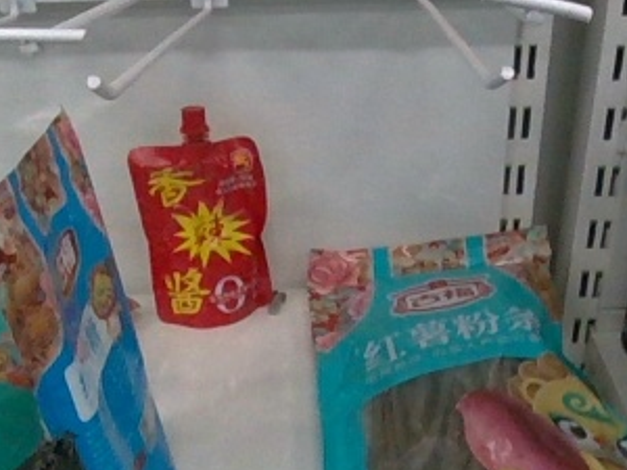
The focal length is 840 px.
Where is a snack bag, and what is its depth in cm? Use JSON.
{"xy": [197, 186], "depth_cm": 63.4}
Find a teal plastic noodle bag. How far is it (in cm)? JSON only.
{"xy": [40, 232], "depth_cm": 39.7}
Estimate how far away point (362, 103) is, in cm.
66.3
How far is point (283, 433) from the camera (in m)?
0.567
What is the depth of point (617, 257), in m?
0.745
